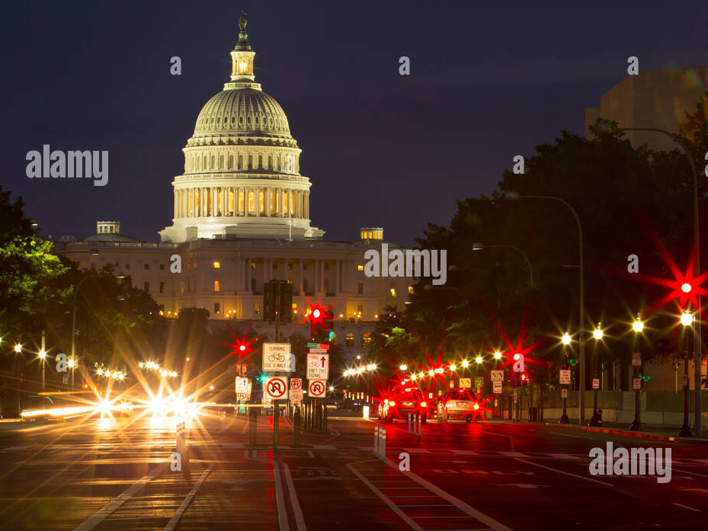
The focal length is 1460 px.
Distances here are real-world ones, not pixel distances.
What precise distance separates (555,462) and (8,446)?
18.9 meters

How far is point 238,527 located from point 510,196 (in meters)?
47.7

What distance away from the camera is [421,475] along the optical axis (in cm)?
3199

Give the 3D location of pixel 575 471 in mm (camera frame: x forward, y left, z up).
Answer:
(32991, -5033, -4704)

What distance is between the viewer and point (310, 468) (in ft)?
113

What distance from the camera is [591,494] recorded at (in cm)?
2620

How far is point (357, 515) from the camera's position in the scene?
72.1 ft

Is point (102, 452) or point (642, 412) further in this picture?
point (642, 412)

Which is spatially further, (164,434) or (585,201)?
(585,201)

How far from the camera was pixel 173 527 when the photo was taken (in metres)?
20.1

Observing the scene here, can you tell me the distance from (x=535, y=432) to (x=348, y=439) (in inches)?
521

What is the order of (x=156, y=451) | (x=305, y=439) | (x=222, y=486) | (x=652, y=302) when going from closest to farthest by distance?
(x=222, y=486) < (x=156, y=451) < (x=305, y=439) < (x=652, y=302)

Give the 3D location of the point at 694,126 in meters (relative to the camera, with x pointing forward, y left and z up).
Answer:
(70.02, -16.43, 6.69)

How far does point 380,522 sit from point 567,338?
57.8 meters

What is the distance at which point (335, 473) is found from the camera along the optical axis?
32465mm

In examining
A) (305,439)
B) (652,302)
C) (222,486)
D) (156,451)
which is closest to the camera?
(222,486)

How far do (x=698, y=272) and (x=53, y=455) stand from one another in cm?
2560

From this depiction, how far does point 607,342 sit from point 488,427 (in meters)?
10.9

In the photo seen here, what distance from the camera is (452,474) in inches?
1256

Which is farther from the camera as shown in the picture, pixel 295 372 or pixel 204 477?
pixel 295 372

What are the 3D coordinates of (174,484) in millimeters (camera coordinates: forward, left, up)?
(28657, 3511, -4290)

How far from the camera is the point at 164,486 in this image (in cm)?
2808

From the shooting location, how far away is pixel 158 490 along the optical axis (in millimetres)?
27116
